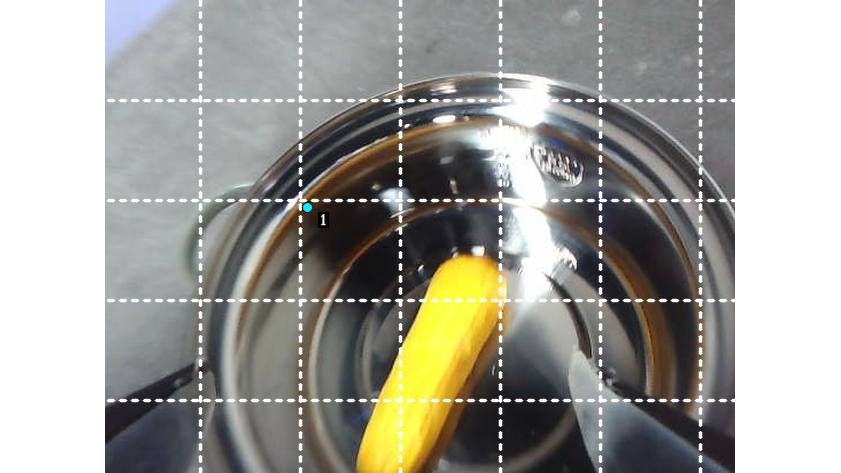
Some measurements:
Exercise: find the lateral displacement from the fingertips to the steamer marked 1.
left: 4.6 cm
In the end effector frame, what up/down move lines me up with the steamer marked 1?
up: 0.7 cm
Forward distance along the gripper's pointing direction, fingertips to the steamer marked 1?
14.9 cm
